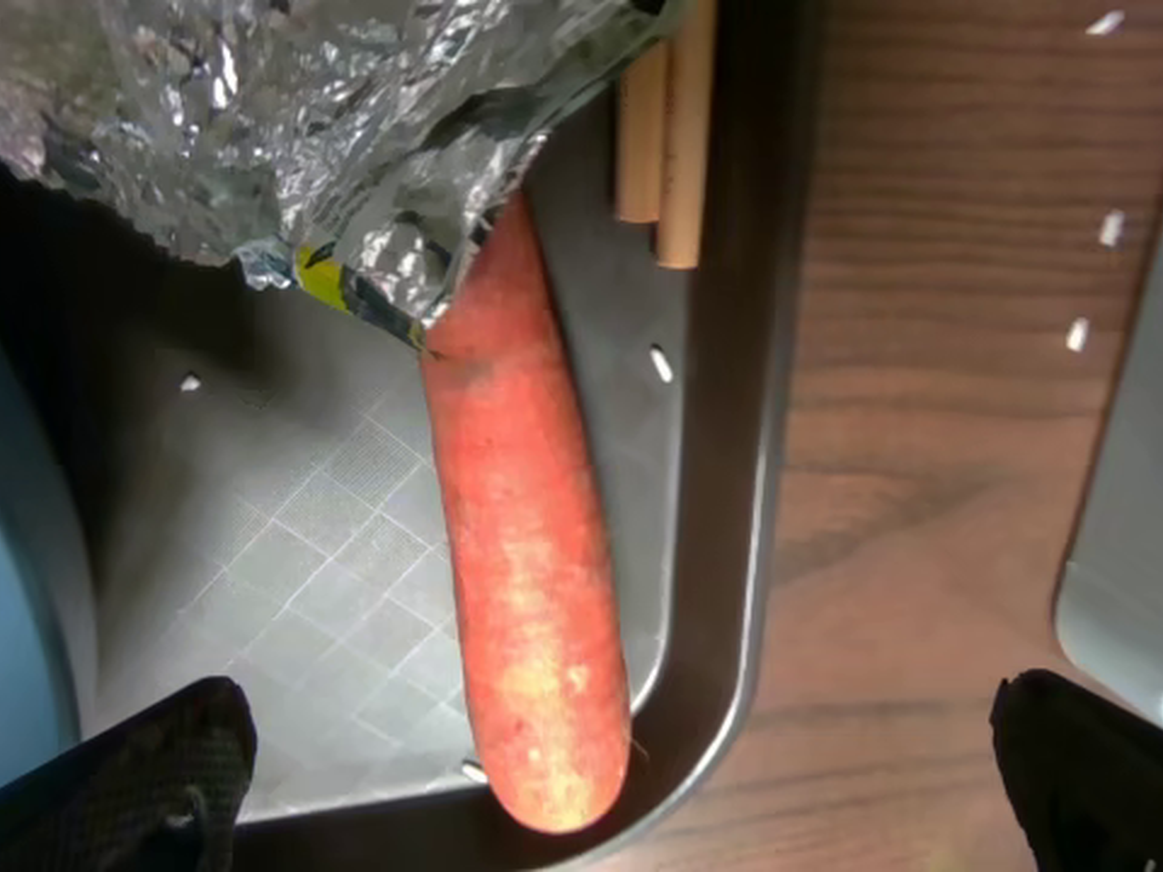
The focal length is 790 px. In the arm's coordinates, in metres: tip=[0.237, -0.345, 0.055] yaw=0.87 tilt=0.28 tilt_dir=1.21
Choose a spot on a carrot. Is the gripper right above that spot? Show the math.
Carrot: at (548, 693)
Spot straight below the gripper: (565, 578)
Offset right in the picture ≈ -0.003 m
Offset up in the picture ≈ -0.020 m
Picture right, in the arm's axes = (cos(yaw), sin(yaw)) = (cos(0.87), sin(0.87)) = (0.645, 0.764)
Picture up, in the arm's axes = (-sin(yaw), cos(yaw)) = (-0.764, 0.645)
Move = offset right × picture right + offset up × picture up = -0.003 × (0.645, 0.764) + (-0.020) × (-0.764, 0.645) = (0.013, -0.015) m
New position = tip + move = (0.237, -0.345) + (0.013, -0.015) = (0.250, -0.360) m
Length of the move = √(0.013² + (-0.015)²) = 0.01985 m
Lined up (within 0.02 m)? 0.01985 < 0.02, so yes
